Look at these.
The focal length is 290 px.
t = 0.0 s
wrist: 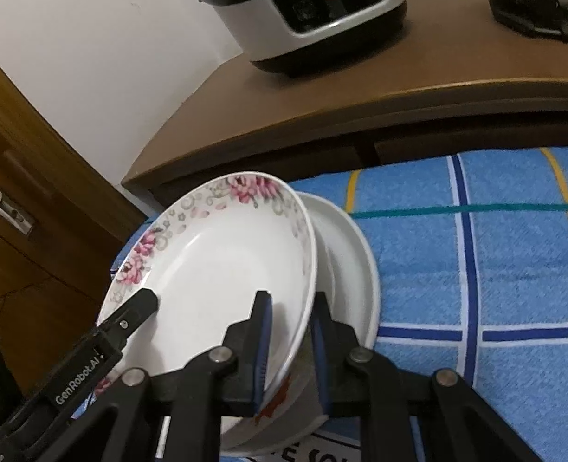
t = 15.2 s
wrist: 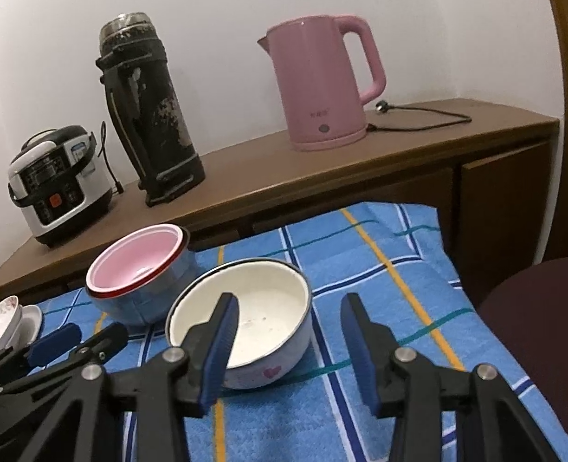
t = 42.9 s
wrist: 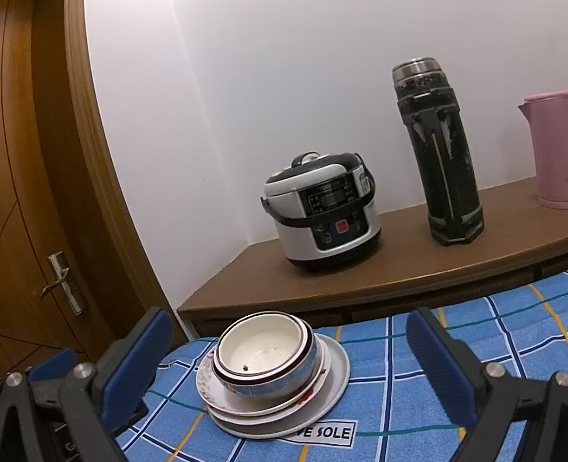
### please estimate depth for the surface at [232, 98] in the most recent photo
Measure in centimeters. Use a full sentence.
Along the camera's viewing axis, the surface at [232, 98] in the most recent photo is 81.4 centimeters out.

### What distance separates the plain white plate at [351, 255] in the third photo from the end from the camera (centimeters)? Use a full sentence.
The camera's distance to the plain white plate at [351, 255] in the third photo from the end comes out to 17.3 centimeters.

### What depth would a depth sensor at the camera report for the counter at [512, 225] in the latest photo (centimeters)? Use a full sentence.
The counter at [512, 225] in the latest photo has a depth from the camera of 41.2 centimeters.

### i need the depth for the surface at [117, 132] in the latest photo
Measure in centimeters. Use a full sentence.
Along the camera's viewing axis, the surface at [117, 132] in the latest photo is 52.5 centimeters out.

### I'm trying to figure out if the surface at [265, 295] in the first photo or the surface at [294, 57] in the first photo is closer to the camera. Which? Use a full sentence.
The nearer to the camera, of the surface at [265, 295] in the first photo and the surface at [294, 57] in the first photo, is the surface at [265, 295] in the first photo.

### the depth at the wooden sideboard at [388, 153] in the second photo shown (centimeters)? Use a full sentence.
Along the camera's viewing axis, the wooden sideboard at [388, 153] in the second photo shown is 36.8 centimeters out.

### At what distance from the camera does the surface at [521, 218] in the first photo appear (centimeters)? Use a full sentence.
The estimated depth of the surface at [521, 218] in the first photo from the camera is 12.5 centimeters.

